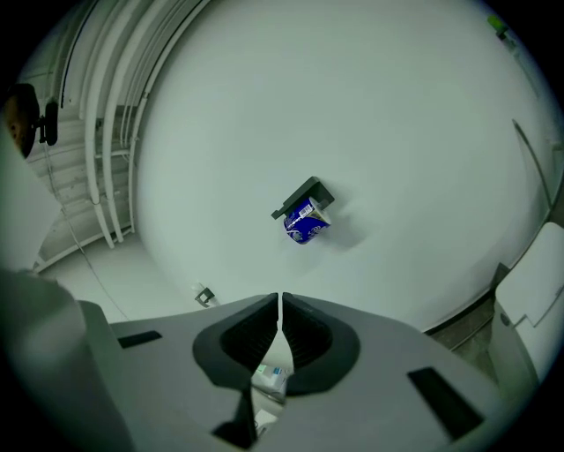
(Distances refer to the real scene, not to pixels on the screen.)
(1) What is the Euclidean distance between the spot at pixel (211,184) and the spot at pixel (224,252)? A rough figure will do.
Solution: Roughly 37 cm.
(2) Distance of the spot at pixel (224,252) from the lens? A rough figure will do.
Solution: 71 cm.
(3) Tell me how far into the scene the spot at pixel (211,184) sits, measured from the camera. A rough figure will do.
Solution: 59 cm from the camera.
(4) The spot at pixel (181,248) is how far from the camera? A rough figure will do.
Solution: About 94 cm from the camera.
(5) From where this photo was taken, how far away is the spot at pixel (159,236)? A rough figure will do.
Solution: Roughly 110 cm.
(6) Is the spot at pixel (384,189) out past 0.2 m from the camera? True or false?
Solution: True.
